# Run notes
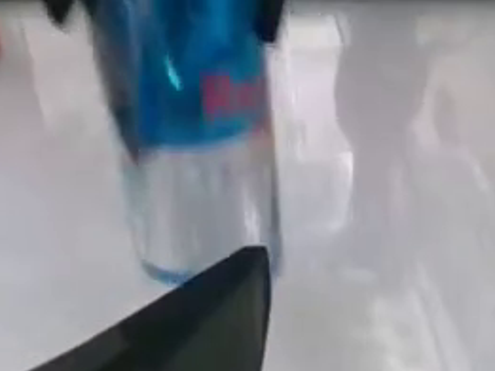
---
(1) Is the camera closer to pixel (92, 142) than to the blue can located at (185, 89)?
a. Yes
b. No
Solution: b
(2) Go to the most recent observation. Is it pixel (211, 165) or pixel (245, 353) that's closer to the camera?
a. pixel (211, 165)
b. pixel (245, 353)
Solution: b
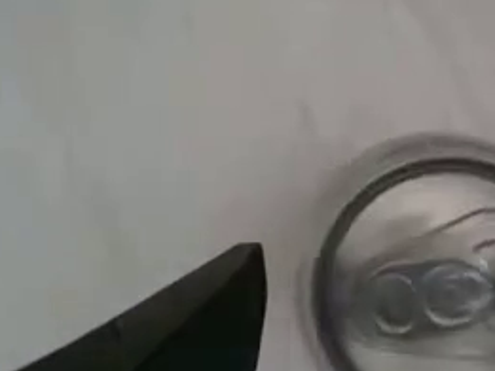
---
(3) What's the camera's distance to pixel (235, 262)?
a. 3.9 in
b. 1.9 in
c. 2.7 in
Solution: a
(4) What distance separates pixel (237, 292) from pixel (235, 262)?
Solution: 0.3 in
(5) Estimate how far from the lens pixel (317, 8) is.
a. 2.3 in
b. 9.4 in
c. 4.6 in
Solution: b
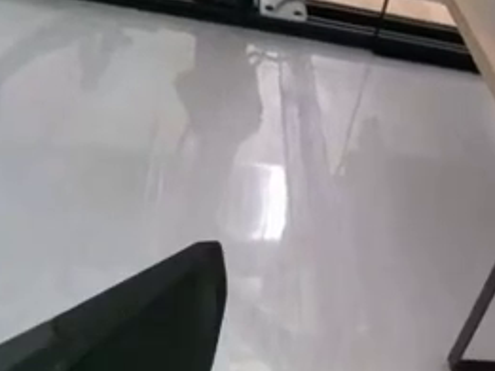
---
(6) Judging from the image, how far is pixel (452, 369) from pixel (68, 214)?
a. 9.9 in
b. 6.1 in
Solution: a
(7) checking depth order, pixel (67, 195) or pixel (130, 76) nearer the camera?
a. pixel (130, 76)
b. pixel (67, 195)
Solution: b
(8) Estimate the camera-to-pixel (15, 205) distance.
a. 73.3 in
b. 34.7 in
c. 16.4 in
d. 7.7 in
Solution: c
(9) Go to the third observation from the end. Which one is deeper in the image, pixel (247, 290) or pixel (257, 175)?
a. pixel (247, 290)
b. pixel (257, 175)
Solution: b
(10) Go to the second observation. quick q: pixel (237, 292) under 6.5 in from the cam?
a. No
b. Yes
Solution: b
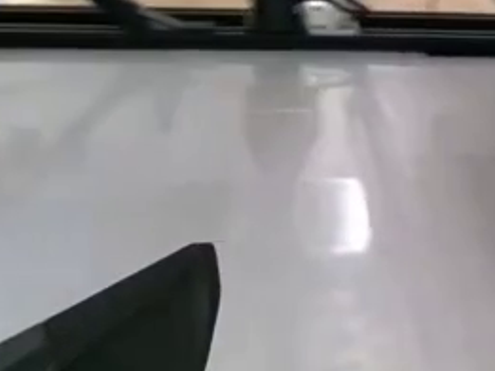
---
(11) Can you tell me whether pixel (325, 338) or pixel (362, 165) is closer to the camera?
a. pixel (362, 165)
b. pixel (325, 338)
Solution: b
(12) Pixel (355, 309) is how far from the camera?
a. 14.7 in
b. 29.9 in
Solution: a
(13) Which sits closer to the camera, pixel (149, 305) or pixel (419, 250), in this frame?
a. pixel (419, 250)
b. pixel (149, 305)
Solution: b
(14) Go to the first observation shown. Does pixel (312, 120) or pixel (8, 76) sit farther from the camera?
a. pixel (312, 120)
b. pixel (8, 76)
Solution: b
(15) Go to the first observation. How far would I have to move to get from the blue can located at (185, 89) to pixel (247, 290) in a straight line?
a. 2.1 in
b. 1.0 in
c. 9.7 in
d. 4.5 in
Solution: d
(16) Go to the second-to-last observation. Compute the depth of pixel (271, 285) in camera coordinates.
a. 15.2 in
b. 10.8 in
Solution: a
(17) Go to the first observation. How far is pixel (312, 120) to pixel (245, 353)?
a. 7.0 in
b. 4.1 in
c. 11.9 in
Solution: c
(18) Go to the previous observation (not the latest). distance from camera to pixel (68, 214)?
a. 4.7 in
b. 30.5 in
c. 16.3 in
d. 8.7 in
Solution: c
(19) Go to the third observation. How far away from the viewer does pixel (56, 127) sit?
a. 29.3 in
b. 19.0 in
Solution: b
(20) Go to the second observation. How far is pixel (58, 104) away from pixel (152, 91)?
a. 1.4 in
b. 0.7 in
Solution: a
